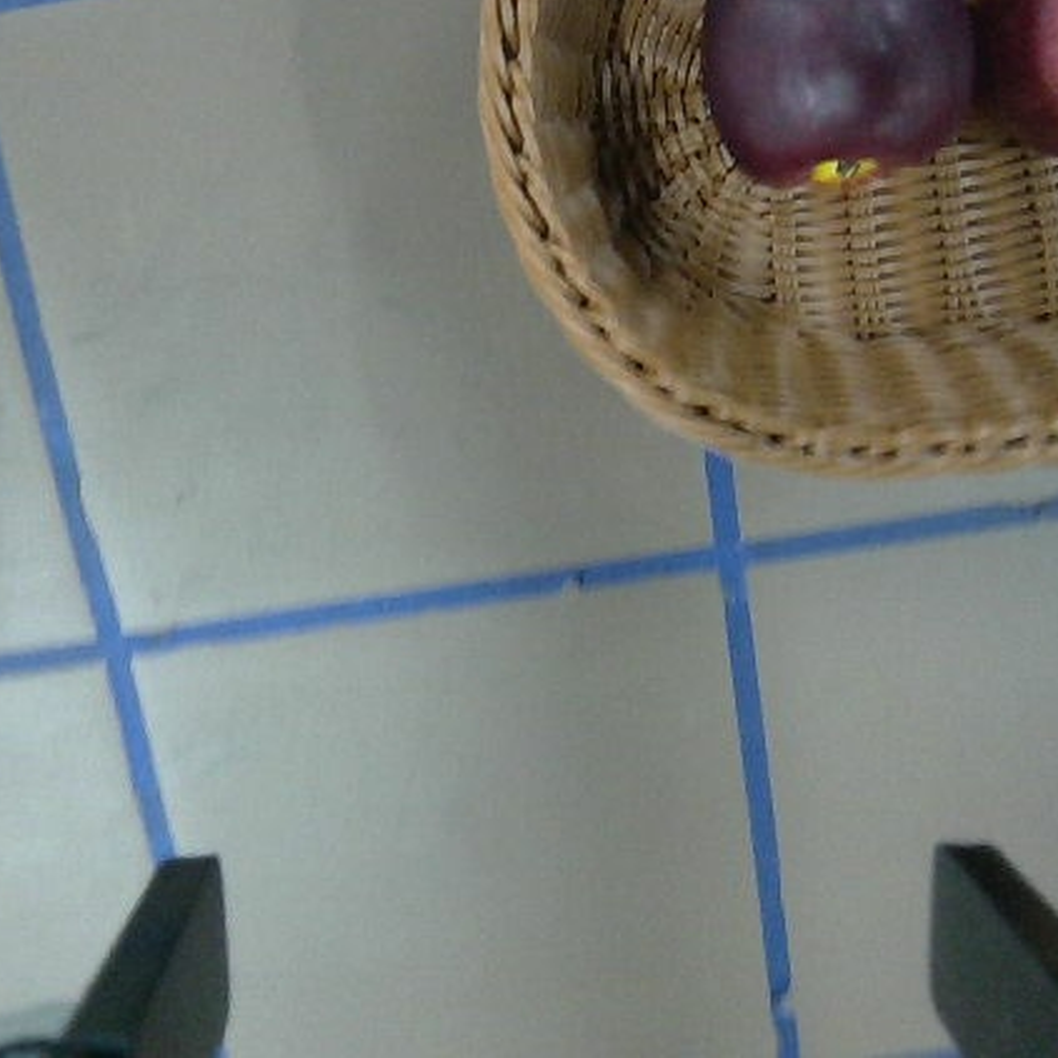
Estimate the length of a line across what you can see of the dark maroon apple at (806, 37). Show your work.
True span ≈ 7.3 cm
Opposite edges: (703, 63), (963, 0)
Span in pixels = √((963 - 703)² + (63 - 0)²) = 268 px
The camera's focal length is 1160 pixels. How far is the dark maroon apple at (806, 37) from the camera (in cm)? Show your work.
Distance from the camera = focal length · true span / span in pixels = 1160 · 7.3 / 268 = 31.6 cm
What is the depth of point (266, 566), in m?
0.460
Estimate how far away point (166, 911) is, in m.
0.130
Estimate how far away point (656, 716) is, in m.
0.474
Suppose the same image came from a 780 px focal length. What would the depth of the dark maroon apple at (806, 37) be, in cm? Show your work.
Distance from the camera = focal length · true span / span in pixels = 780 · 7.3 / 268 = 21.2 cm
